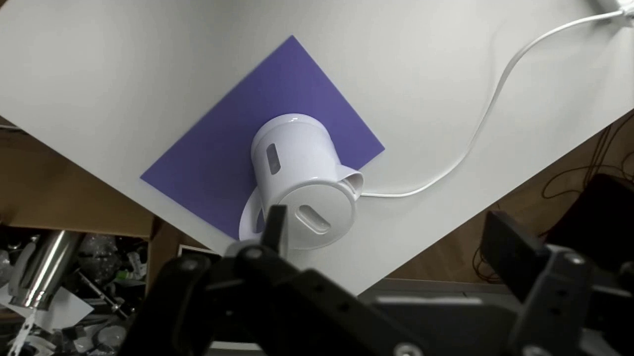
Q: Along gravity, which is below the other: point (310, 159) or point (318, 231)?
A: point (310, 159)
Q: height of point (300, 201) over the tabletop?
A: 18.5 centimeters
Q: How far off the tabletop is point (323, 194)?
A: 18.5 centimeters
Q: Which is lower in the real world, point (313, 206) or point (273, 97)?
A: point (273, 97)
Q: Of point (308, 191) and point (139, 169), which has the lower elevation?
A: point (139, 169)
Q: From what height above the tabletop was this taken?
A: 54.0 centimeters
